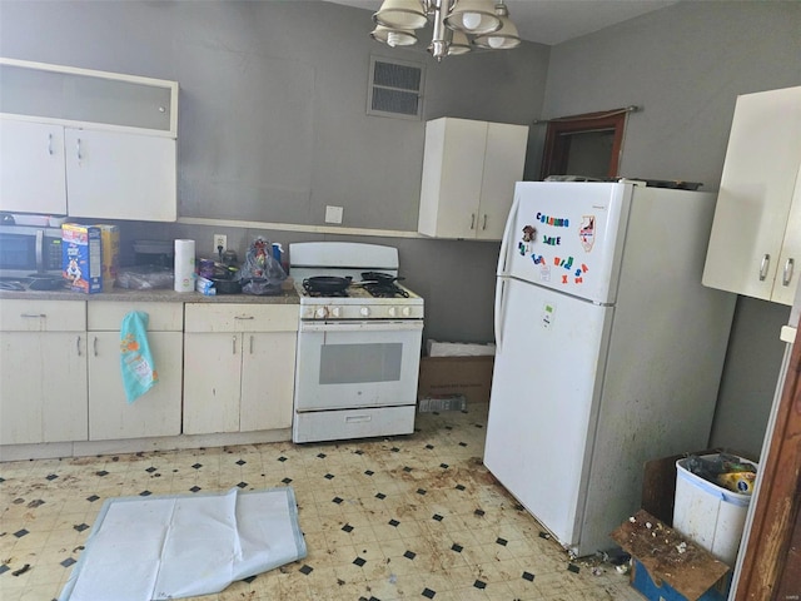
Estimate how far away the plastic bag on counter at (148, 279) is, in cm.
297.3
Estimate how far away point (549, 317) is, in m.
2.521
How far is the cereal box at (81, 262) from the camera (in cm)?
270.5
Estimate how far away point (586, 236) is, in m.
2.271
